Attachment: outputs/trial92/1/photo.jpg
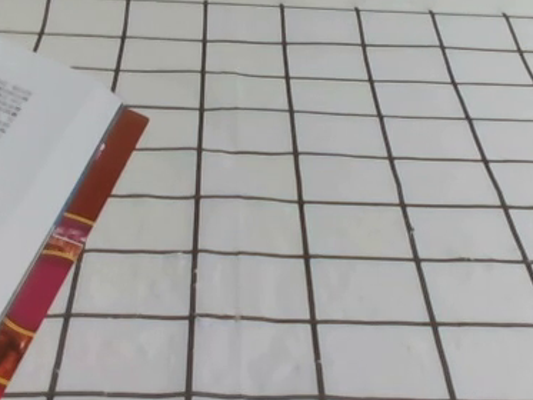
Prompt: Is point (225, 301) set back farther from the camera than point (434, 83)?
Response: No

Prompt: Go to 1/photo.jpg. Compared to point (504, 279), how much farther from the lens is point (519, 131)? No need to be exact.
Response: Point (519, 131) sits 99 mm further back.

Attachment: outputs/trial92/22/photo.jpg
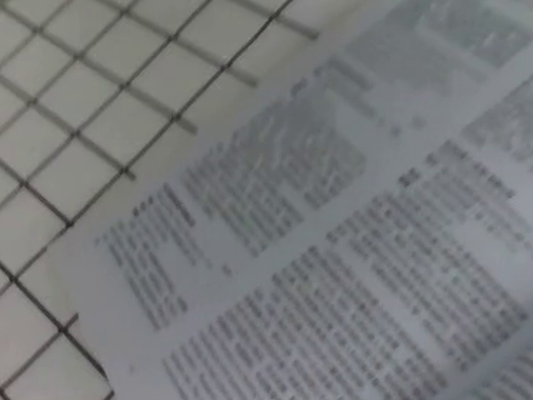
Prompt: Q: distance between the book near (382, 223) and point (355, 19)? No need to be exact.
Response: Estimated: 146 mm.

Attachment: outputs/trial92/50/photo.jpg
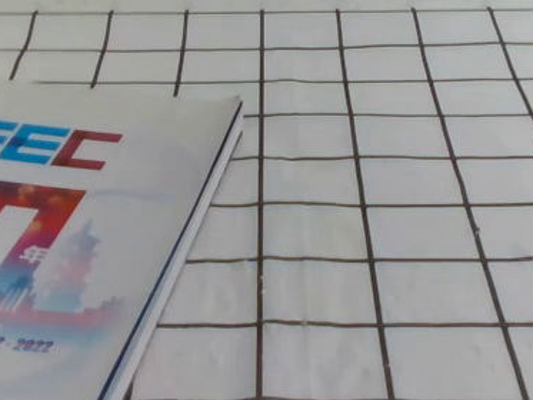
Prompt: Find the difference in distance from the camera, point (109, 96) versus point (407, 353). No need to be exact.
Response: Point (109, 96) is 140 mm farther back.

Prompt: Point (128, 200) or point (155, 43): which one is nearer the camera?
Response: point (128, 200)

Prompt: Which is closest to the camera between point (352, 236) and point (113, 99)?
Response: Point (352, 236), by the look of it.

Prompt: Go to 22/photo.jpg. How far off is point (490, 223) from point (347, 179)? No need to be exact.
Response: 75 mm

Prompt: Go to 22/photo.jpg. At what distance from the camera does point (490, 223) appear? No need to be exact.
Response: About 376 mm.

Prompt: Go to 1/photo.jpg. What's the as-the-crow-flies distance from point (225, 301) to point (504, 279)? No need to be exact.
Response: 121 mm or so.

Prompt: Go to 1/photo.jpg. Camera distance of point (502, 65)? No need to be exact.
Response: Looks like 527 mm.

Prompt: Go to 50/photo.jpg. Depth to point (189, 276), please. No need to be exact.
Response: Close to 359 mm.

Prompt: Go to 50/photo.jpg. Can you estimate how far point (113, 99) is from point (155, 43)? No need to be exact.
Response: The distance is about 85 mm.

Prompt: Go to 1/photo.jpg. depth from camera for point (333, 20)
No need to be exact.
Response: I'd estimate 558 mm.

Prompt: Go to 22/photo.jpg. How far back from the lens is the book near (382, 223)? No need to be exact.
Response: Around 392 mm.

